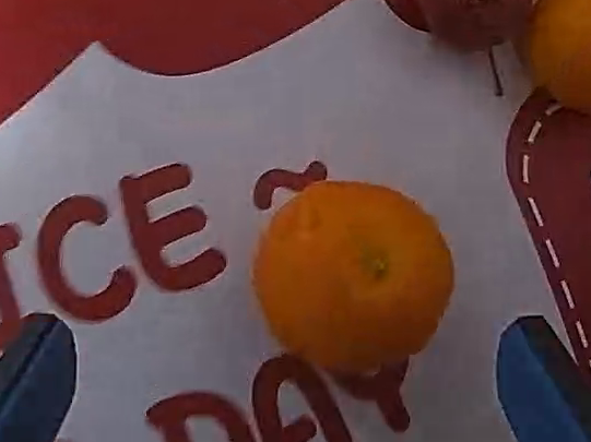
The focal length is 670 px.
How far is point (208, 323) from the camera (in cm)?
16.7
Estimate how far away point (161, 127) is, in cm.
17.6
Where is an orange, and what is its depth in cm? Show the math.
Pixel: (353, 274)
Edges: (262, 231), (440, 320)
Apparent size = sqrt((440 - 262)^2 + (320 - 231)^2) = 199 px
Physical size ≈ 4.5 cm
Depth = focal length * physical size / apparent size = 670 * 4.5 / 199 = 15.2 cm
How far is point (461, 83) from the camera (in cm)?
19.3
